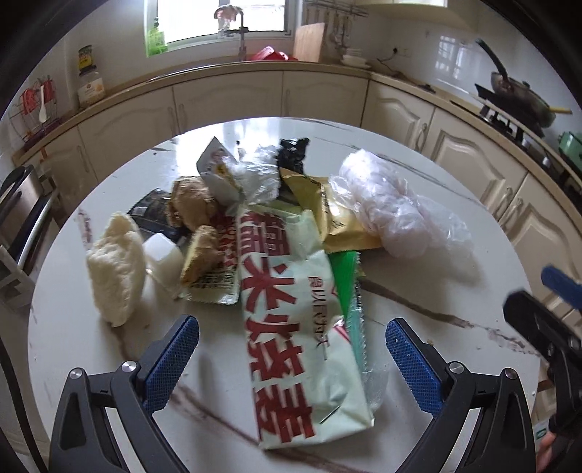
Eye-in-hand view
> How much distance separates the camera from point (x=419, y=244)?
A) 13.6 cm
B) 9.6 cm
A
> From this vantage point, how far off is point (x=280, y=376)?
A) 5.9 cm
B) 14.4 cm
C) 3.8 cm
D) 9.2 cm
D
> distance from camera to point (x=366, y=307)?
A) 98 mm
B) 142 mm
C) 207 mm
B
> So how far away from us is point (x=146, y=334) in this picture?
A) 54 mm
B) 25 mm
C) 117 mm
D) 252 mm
C
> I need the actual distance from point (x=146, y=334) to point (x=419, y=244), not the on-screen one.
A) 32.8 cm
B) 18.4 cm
B
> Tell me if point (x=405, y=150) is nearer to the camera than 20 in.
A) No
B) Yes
B
